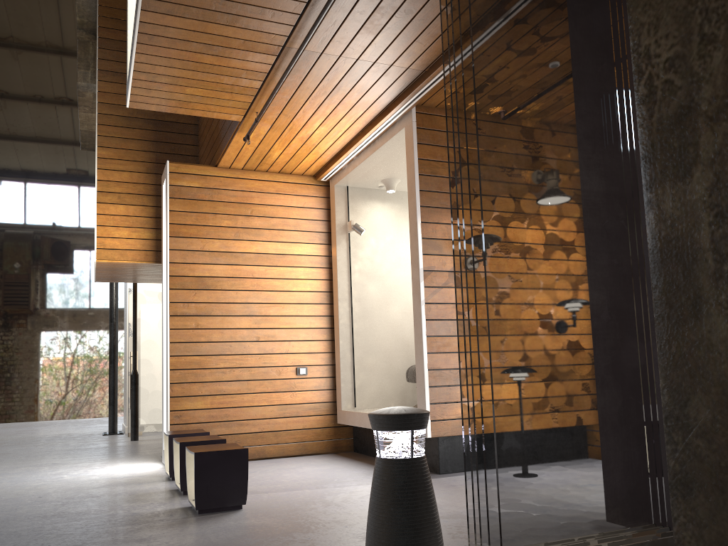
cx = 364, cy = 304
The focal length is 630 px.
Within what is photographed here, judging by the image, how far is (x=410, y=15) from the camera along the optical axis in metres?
3.95

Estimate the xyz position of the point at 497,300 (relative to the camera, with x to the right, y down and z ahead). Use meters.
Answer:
(0.51, -0.02, 2.42)

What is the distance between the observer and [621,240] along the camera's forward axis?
8.89 feet

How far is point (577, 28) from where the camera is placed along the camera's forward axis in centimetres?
275

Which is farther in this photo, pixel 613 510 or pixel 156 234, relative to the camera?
pixel 156 234

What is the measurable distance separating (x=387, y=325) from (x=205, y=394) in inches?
81.9

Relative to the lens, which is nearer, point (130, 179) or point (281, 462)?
point (281, 462)

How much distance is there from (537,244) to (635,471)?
3.36ft

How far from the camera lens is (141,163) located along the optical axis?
7483 millimetres

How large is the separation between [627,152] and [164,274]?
16.5 feet

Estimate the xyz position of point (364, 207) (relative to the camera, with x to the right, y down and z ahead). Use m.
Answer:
(0.00, -1.08, 7.05)

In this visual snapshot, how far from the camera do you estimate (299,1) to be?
3.76m

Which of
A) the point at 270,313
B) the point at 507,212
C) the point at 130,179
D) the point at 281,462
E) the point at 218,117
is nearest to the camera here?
the point at 507,212

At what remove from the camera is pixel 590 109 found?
273 cm

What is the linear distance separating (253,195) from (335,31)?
2.87 meters

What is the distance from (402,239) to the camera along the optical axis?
23.6 feet

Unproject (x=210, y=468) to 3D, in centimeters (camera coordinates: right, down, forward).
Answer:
(-97, 104, 398)

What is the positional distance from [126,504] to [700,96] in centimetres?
455

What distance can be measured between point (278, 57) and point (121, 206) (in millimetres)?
3713

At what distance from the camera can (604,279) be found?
8.69 ft

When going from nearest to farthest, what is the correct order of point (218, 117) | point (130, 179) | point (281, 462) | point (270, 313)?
point (218, 117)
point (281, 462)
point (270, 313)
point (130, 179)

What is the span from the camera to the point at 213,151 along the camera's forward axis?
6.74 meters
